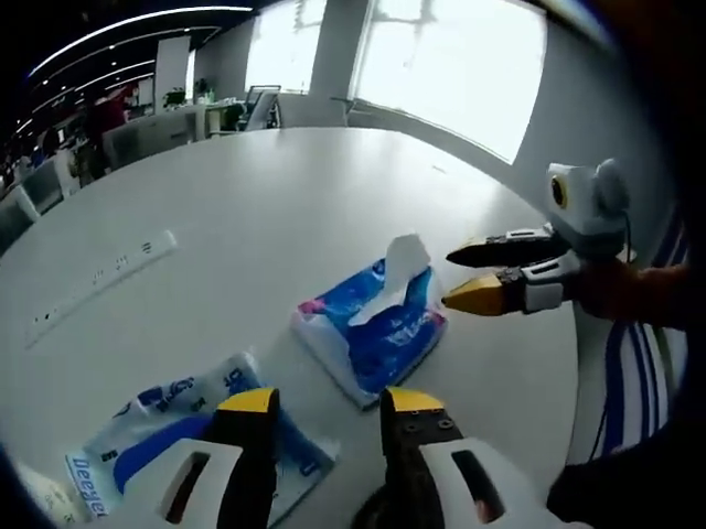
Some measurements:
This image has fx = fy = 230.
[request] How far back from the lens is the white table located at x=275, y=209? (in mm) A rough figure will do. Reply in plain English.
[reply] It's about 344 mm away.
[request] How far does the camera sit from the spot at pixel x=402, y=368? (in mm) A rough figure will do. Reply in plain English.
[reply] The depth is 181 mm.
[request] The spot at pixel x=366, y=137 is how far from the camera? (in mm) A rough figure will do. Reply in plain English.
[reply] Maybe 759 mm.
